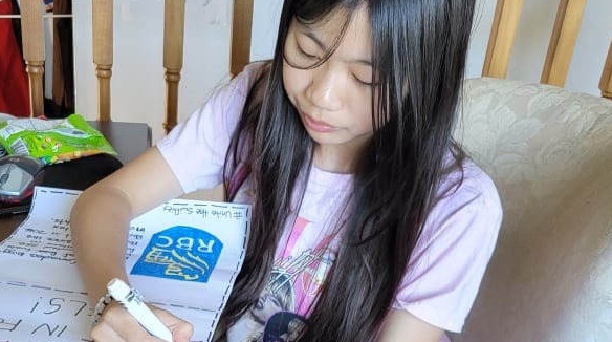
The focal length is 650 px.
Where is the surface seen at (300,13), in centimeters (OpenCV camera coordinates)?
(-1, -17, 70)

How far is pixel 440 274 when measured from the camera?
0.75 meters

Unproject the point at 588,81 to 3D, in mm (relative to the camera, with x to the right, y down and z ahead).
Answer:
(948, -301, 2248)

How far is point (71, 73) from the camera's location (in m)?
2.57

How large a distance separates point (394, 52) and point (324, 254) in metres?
0.28

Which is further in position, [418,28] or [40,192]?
[40,192]

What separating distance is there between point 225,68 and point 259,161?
164cm

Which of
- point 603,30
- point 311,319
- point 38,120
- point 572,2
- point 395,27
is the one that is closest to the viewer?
point 395,27

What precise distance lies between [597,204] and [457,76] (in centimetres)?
20

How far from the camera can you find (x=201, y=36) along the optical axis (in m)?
2.38

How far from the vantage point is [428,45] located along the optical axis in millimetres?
695

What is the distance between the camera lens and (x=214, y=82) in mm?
2453

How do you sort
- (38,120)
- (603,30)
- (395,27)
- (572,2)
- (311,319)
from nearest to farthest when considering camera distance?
(395,27) < (311,319) < (38,120) < (572,2) < (603,30)

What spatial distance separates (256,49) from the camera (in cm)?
235

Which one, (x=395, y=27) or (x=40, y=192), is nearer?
(x=395, y=27)

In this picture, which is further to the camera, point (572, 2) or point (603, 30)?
point (603, 30)

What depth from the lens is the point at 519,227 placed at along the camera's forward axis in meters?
0.84

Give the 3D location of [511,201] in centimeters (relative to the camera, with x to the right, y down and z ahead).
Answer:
(27, 4, 87)

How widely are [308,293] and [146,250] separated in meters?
0.21

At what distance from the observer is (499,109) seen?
3.07ft

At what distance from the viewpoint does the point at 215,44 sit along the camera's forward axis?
240 centimetres

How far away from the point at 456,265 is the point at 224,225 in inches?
11.3

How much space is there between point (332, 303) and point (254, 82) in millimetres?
328
